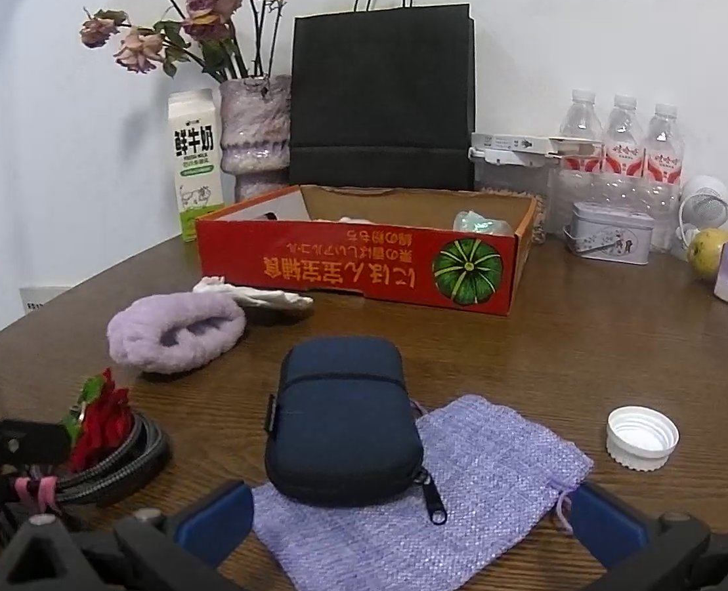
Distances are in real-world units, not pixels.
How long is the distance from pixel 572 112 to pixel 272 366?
569 millimetres

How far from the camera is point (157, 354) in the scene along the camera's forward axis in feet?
0.994

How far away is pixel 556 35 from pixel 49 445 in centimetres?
75.2

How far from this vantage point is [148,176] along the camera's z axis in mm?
912

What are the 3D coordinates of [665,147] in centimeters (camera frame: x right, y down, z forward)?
(41.4, -22.7, 57.4)

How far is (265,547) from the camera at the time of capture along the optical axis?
0.598ft

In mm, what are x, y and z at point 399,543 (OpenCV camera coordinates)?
(13, 98, 177)

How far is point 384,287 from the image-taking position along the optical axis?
435 mm

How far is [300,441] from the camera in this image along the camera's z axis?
0.675 ft

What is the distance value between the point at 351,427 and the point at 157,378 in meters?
0.185

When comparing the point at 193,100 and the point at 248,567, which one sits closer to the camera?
the point at 248,567

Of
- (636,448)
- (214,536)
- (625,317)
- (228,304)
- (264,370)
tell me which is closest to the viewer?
(214,536)

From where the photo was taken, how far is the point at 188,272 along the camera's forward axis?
0.568 meters

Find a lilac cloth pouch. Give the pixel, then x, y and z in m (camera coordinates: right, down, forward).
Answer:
(413, 527), at (0.019, 0.095, 0.185)

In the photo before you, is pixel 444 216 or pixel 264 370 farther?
pixel 444 216

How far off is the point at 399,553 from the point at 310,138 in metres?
0.602

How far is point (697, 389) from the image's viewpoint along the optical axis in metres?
0.281

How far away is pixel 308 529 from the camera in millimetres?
185
